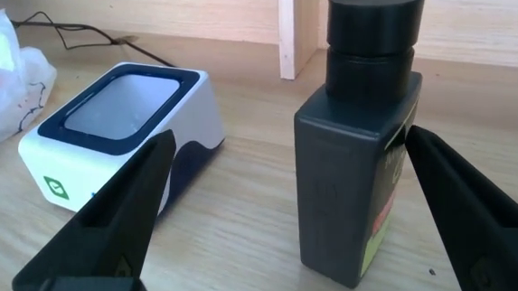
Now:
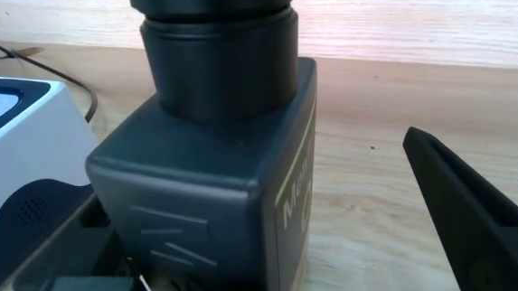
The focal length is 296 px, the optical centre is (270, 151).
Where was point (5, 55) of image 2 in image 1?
[110, 42]
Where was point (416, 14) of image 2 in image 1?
[483, 19]
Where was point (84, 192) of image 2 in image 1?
[211, 154]
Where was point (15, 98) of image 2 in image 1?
[176, 82]
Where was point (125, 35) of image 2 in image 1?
[207, 27]
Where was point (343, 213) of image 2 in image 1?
[412, 185]
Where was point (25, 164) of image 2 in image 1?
[187, 129]
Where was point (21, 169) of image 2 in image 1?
[184, 133]
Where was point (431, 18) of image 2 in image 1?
[498, 22]
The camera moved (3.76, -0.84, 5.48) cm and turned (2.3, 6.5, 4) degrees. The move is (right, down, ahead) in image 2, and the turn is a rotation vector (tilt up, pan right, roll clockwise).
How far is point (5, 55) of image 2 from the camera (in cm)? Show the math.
In image 1: (110, 42)
Lens distortion: small
Corrected for the turn = (110, 42) rotated by (-2.3, -6.5, -4) degrees = (59, 61)
Parallax in x = 59 - 5 = 54 px
Pixels from centre = 59 - 270 = -211 px
Depth = (focal length · move right - pixels from centre · move ahead) / parallax = (296 · 3.76 - (-211) · 5.48) / 54 = (1112.96 - (-1156.28)) / 54 = 2269.24 / 54 = 42.0 cm
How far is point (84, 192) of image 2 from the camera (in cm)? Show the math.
In image 1: (211, 154)
Lens distortion: small
Corrected for the turn = (211, 154) rotated by (-2.3, -6.5, -4) degrees = (176, 172)
Parallax in x = 176 - 84 = 92 px
Pixels from centre = 176 - 270 = -94 px
Depth = (focal length · move right - pixels from centre · move ahead) / parallax = (296 · 3.76 - (-94) · 5.48) / 92 = (1112.96 - (-515.12)) / 92 = 1628.08 / 92 = 17.7 cm
